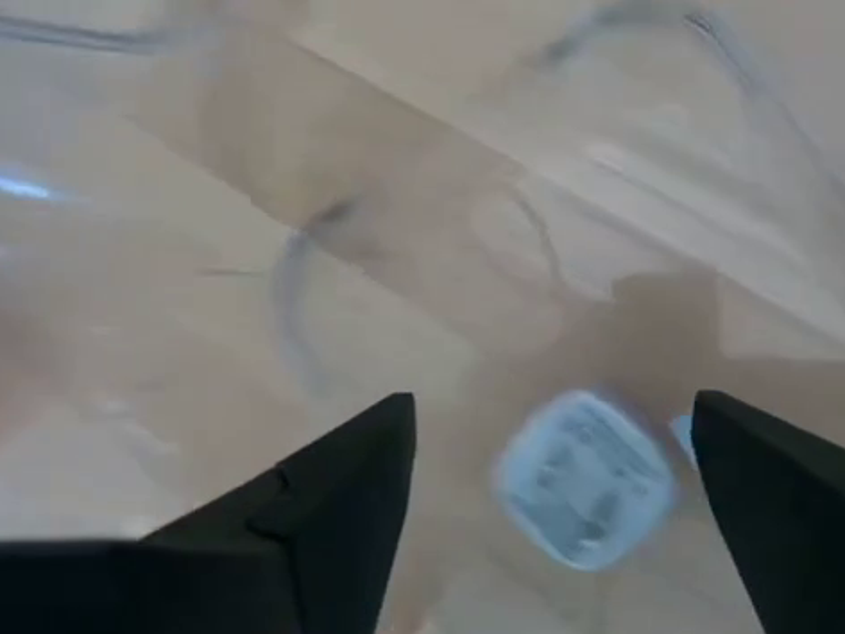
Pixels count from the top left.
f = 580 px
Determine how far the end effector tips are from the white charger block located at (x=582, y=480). About 1.3 centimeters from the white charger block located at (x=582, y=480).
